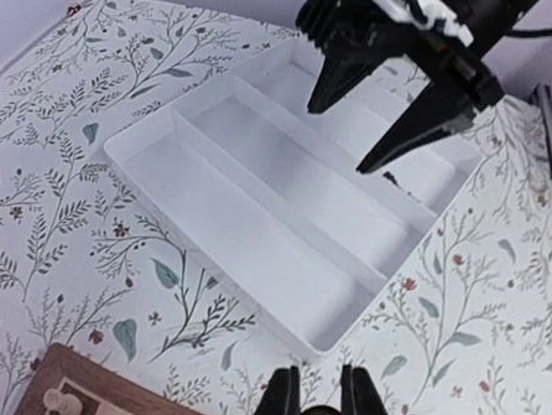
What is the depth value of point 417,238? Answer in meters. That's 0.365 m.
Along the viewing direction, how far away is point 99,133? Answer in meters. It's about 0.416 m away.
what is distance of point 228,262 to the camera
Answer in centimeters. About 34.2 cm from the camera.
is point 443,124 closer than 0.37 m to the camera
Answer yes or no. yes
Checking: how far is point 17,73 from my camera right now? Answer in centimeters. Maybe 46.8 cm.
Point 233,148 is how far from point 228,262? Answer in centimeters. Close to 12.4 cm.
